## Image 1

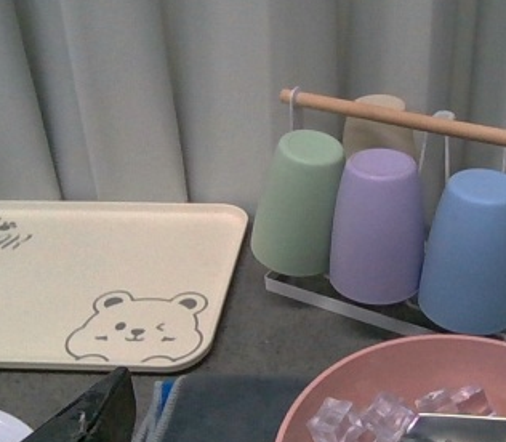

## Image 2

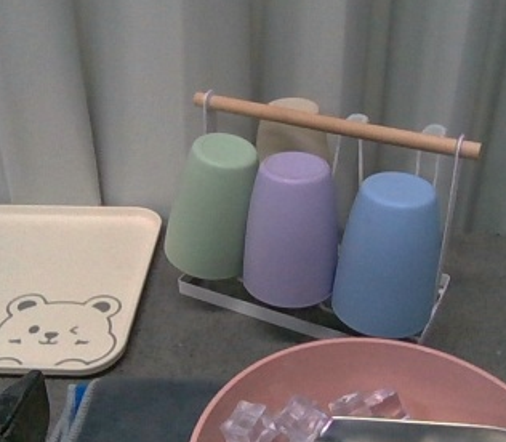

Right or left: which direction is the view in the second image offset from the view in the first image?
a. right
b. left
a
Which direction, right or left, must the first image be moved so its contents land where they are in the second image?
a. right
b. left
b
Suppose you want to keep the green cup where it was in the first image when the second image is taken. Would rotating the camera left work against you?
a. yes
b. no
b
